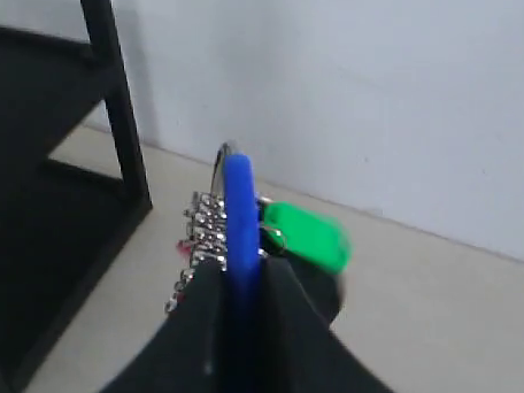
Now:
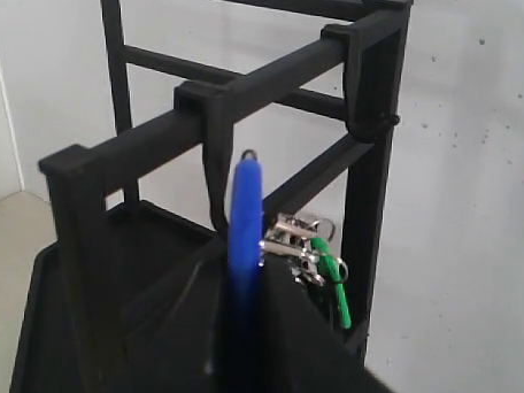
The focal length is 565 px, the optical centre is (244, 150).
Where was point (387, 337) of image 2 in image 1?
[171, 101]
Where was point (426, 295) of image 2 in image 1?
[187, 56]
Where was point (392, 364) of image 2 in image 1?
[180, 124]
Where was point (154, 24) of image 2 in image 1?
out of view
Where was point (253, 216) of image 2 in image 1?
moved
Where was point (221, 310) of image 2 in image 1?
on the gripper
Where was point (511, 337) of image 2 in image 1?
[247, 72]
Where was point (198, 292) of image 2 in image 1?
on the gripper
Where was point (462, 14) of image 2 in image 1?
out of view
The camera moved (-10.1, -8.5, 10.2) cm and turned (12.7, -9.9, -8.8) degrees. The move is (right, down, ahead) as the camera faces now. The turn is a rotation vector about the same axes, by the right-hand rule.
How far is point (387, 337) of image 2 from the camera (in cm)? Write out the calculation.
In image 1: (171, 101)
Lens distortion: small
Without the rotation = (171, 101) rotated by (-12.7, 9.9, 8.8) degrees = (268, 223)
Disparity in x = 268 - 387 = -119 px
Pixels from centre = 268 - 244 = 24 px
Depth = (focal length · move right - pixels from centre · move ahead) / disparity = (565 · (-10.1) - 24 · 10.2) / (-119) = (-5706.5 - 244.8) / (-119) = -5951.3 / (-119) = 50.0 cm
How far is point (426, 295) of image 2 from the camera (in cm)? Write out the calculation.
In image 1: (187, 56)
Lens distortion: small
Without the rotation = (187, 56) rotated by (-12.7, 9.9, 8.8) degrees = (290, 182)
Disparity in x = 290 - 426 = -136 px
Pixels from centre = 290 - 244 = 46 px
Depth = (focal length · move right - pixels from centre · move ahead) / disparity = (565 · (-10.1) - 46 · 10.2) / (-136) = (-5706.5 - 469.2) / (-136) = -6175.7 / (-136) = 45.4 cm
